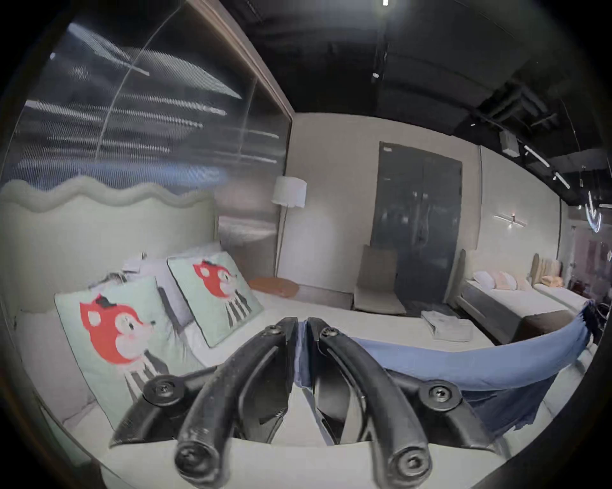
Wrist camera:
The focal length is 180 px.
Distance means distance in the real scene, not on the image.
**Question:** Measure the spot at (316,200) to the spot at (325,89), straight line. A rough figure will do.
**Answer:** Just about 1.99 meters.

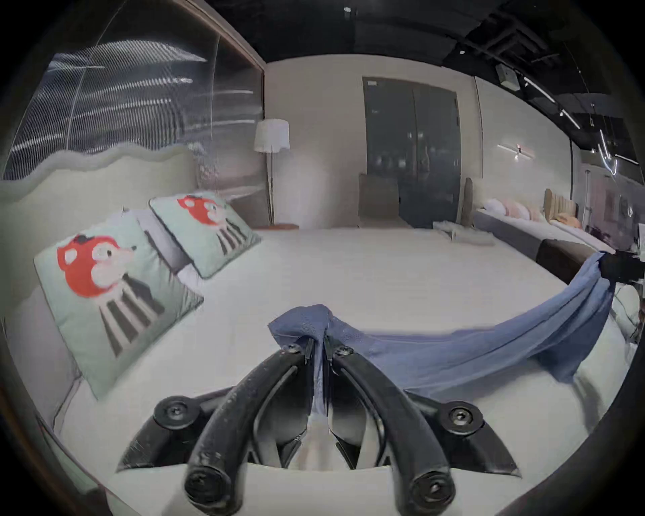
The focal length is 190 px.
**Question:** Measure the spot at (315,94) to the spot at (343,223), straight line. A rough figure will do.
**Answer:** Just about 1.90 meters.

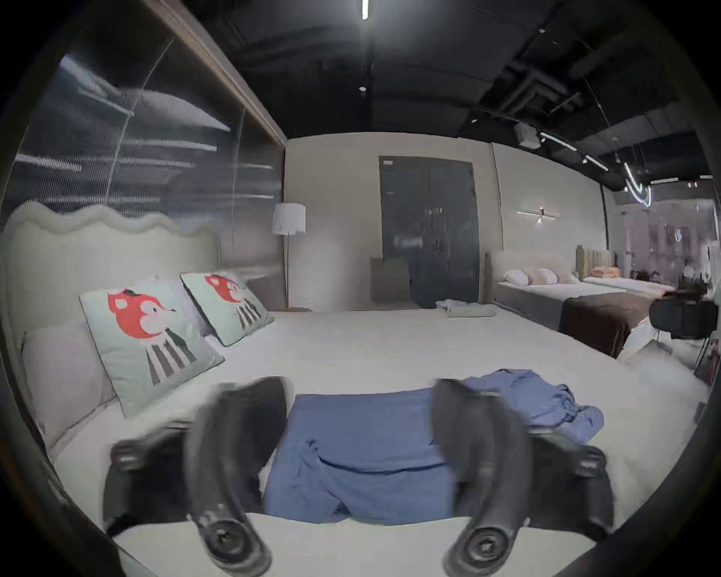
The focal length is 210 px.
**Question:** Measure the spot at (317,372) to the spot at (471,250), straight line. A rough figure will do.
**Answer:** Just about 2.96 meters.

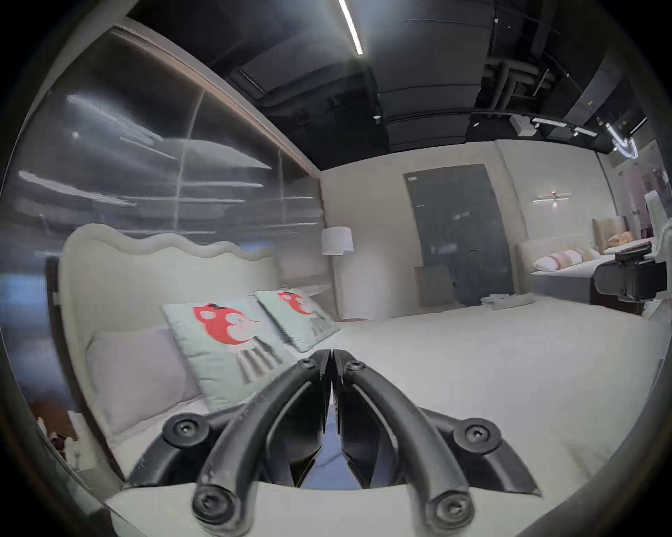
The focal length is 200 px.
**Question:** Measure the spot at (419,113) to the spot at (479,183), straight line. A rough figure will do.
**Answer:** Just about 1.45 meters.

